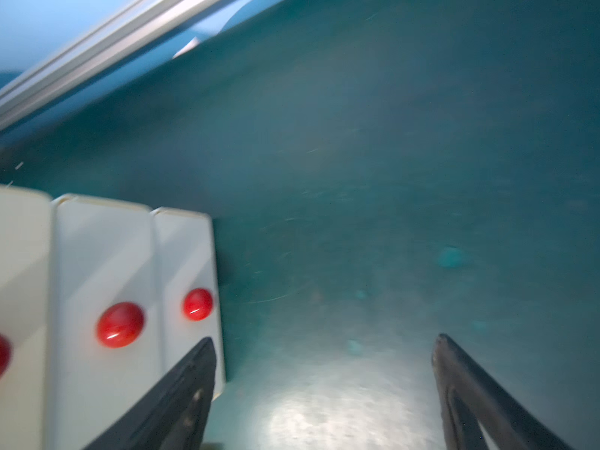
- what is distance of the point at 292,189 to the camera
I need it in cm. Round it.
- 28 centimetres
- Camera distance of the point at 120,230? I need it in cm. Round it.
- 23 centimetres
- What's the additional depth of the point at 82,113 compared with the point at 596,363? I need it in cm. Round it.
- 33 centimetres
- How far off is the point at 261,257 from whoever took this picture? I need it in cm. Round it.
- 29 centimetres
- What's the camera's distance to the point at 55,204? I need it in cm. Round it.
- 20 centimetres
